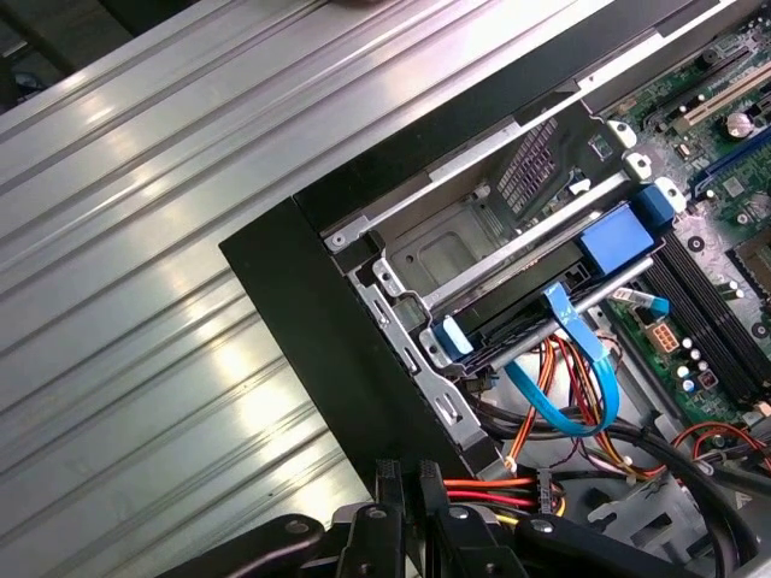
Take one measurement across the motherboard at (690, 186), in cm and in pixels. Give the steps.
Real size ≈ 28.0 cm
Opposite edges: (690, 57), (690, 418)
Size in pixels = 418 - 57 = 361 px
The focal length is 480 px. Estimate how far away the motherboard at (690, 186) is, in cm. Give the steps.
Distance = focal length * real size / size in pixels = 480 * 28.0 / 361 = 37.2 cm
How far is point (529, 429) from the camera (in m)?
0.27
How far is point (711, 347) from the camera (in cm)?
33.3
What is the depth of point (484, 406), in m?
0.28
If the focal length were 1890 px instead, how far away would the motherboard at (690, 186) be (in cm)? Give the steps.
Distance = focal length * real size / size in pixels = 1890 * 28.0 / 361 = 146.6 cm
